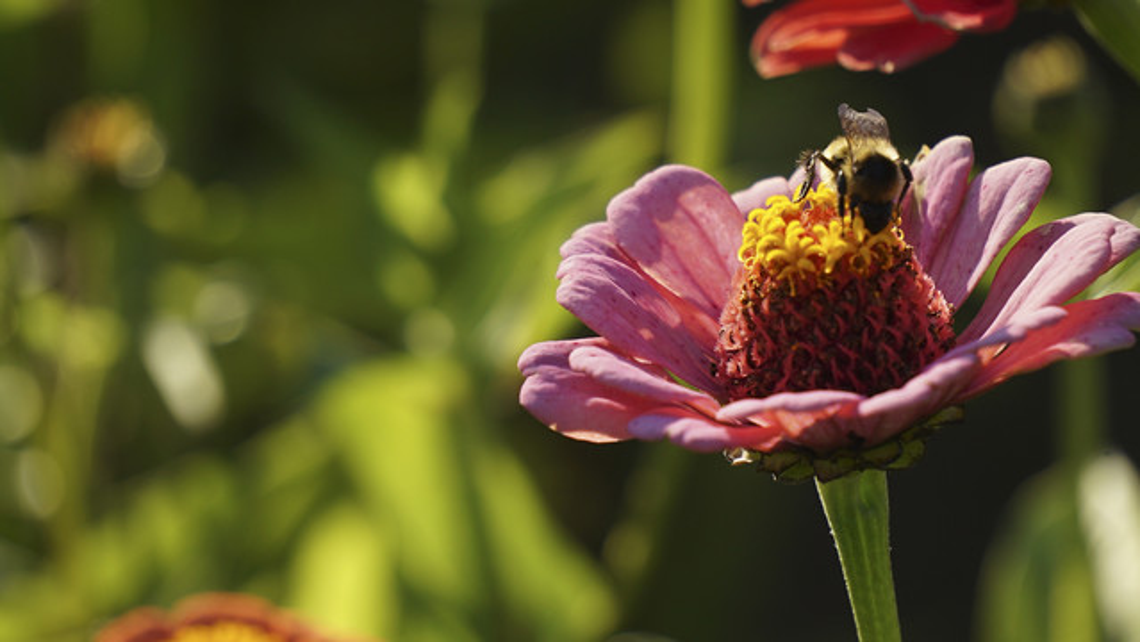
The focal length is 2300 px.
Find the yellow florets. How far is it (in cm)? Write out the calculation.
Pixel: (812, 238)
Opposite edges: (744, 234), (900, 245)
Size in pixels = √((900 - 744)² + (245 - 234)²) = 156 px
True size ≈ 1.6 cm
Depth = focal length · true size / size in pixels = 2300 · 1.6 / 156 = 23.6 cm
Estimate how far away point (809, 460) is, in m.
0.212
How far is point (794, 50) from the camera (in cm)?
26.1
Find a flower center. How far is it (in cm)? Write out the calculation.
Pixel: (826, 305)
Opposite edges: (730, 300), (951, 312)
Size in pixels = √((951 - 730)² + (312 - 300)²) = 221 px
True size ≈ 2.2 cm
Depth = focal length · true size / size in pixels = 2300 · 2.2 / 221 = 22.9 cm
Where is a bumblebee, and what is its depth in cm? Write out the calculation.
Pixel: (860, 168)
Opposite edges: (839, 106), (885, 225)
Size in pixels = √((885 - 839)² + (225 - 106)²) = 128 px
True size ≈ 1.3 cm
Depth = focal length · true size / size in pixels = 2300 · 1.3 / 128 = 23.4 cm
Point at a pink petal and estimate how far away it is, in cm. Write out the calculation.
Pixel: (941, 380)
Opposite edges: (859, 434), (1058, 309)
Size in pixels = √((1058 - 859)² + (434 - 309)²) = 235 px
True size ≈ 2.0 cm
Depth = focal length · true size / size in pixels = 2300 · 2.0 / 235 = 19.6 cm
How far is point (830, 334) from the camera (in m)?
0.228
